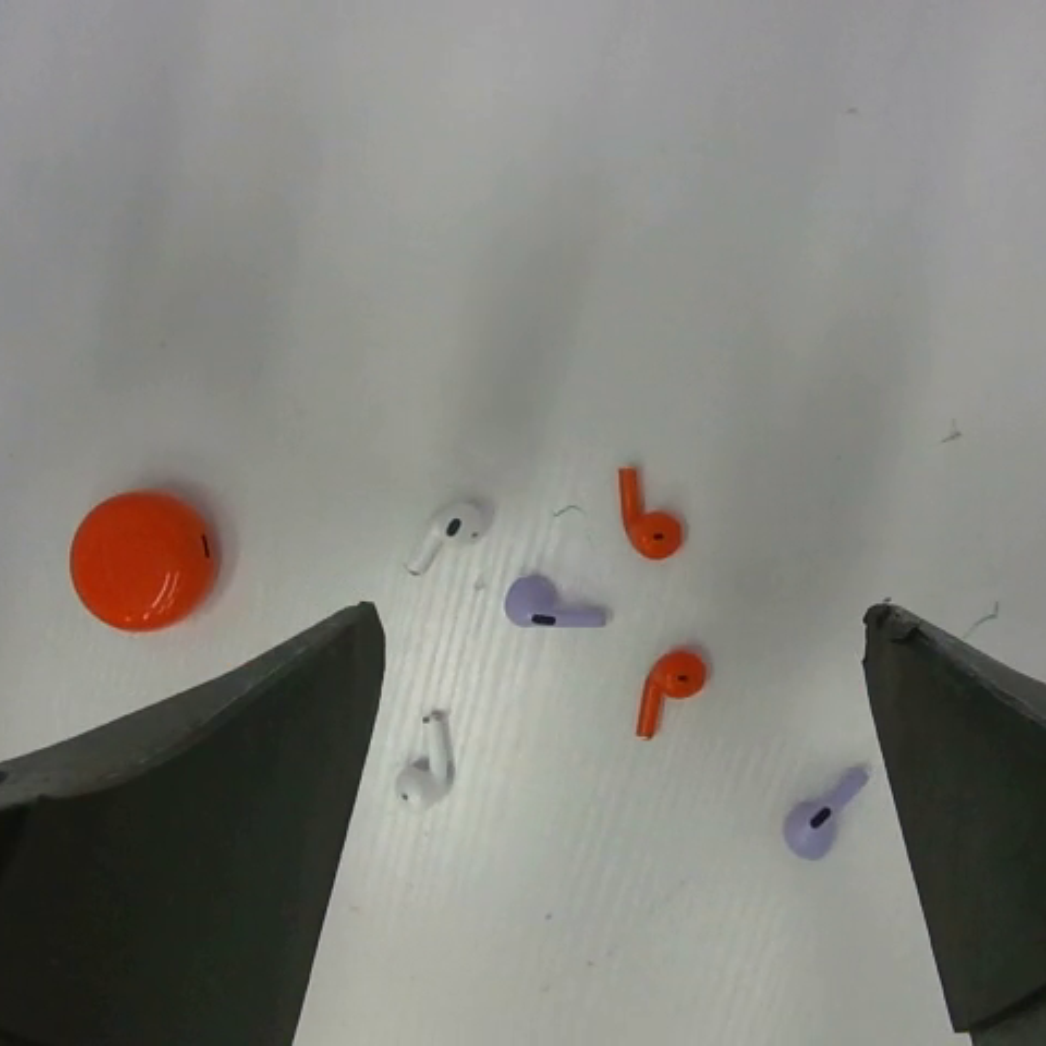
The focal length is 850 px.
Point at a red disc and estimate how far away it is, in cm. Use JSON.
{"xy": [140, 556], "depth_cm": 28.4}
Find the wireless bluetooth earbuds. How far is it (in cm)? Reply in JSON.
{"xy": [552, 606], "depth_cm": 27.6}
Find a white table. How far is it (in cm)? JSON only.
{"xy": [809, 264], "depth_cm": 26.9}
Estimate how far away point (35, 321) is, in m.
0.311
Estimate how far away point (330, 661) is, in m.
0.122
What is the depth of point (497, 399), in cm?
28.5
